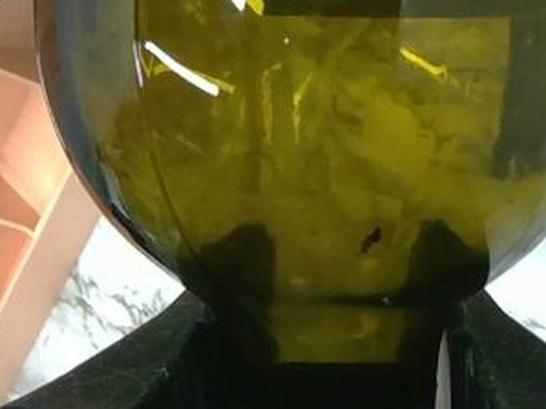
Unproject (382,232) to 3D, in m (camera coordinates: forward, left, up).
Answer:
(0.090, -0.013, -0.003)

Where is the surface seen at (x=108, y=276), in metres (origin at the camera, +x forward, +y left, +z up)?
(0.474, 0.092, -0.041)

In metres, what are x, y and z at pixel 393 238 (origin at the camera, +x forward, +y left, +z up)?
(0.091, -0.014, -0.004)

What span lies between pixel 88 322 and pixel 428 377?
1.323 ft

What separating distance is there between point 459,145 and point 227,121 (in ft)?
0.08

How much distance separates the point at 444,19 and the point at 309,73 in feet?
0.05

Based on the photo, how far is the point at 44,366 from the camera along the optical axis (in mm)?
508

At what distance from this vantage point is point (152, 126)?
91mm

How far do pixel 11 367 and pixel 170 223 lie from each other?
0.45m

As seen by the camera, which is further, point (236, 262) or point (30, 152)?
point (30, 152)

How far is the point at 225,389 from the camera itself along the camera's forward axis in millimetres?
109

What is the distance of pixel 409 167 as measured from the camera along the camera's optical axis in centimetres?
8.6

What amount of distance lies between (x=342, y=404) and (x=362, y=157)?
3.6cm

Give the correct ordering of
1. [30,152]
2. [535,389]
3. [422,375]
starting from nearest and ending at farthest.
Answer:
1. [535,389]
2. [422,375]
3. [30,152]

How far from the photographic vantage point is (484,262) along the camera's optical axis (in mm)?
97

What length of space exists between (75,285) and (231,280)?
0.41m

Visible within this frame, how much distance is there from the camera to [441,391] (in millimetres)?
109

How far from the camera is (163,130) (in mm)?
91

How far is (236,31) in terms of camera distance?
8.4cm

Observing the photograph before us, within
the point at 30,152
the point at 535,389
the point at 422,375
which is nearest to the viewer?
the point at 535,389

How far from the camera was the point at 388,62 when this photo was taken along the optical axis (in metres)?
0.08

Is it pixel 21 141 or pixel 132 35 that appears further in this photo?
pixel 21 141

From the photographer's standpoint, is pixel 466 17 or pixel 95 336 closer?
pixel 466 17
